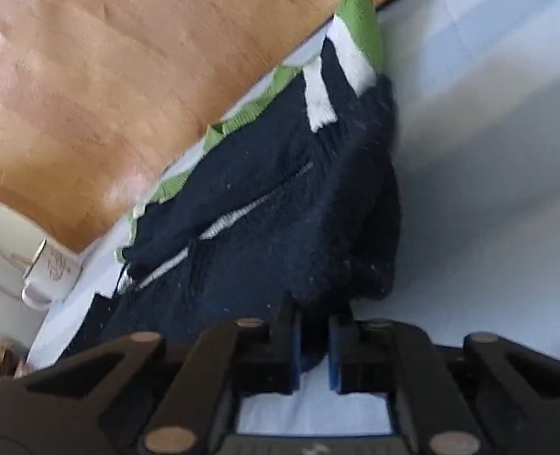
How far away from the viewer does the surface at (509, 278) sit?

approximately 166 mm

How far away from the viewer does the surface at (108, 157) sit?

approximately 745 mm

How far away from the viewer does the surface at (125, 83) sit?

approximately 646 mm

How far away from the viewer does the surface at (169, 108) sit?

approximately 664 mm

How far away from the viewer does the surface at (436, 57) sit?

approximately 281 mm

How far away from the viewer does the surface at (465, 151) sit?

approximately 218 mm

